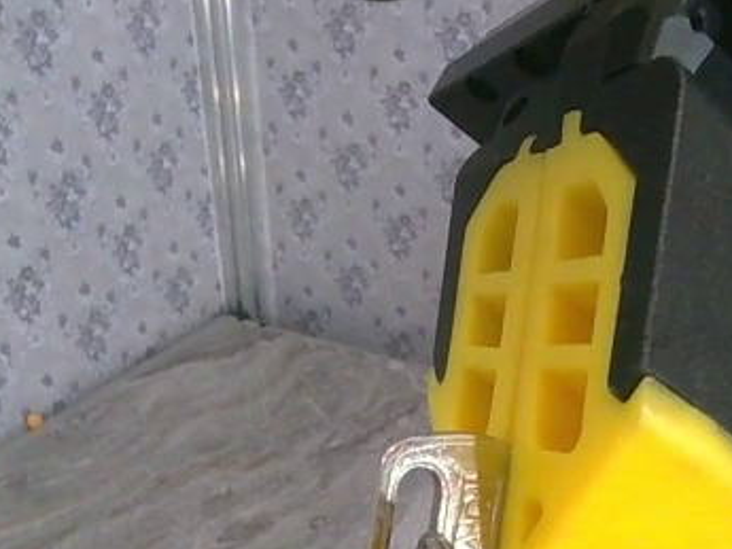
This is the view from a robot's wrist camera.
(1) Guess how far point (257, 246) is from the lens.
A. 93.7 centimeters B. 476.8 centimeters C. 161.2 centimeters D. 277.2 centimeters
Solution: A. 93.7 centimeters
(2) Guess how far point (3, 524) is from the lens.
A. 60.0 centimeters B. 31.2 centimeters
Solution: A. 60.0 centimeters
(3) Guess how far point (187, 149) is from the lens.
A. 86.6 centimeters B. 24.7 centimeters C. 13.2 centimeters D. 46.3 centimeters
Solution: A. 86.6 centimeters
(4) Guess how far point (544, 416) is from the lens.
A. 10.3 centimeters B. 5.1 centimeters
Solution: A. 10.3 centimeters
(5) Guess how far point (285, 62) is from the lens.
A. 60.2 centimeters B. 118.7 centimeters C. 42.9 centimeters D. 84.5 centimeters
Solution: D. 84.5 centimeters
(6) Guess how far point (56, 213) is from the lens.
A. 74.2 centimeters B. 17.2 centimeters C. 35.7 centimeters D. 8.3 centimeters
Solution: A. 74.2 centimeters
